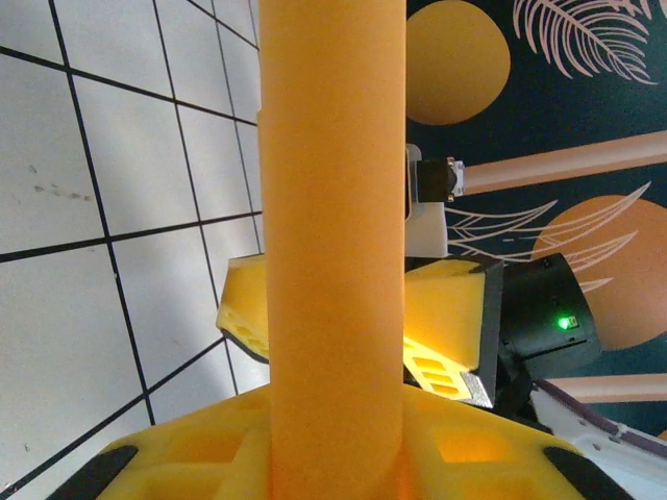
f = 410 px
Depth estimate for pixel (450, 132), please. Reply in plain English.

Estimated at 63cm.

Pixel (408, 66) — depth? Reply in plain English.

Looks like 63cm.

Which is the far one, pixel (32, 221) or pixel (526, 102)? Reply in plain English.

Pixel (526, 102) is farther.

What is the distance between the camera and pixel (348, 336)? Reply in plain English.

Roughly 6cm.

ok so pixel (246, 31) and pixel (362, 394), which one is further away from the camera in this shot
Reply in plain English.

Pixel (246, 31) is further.

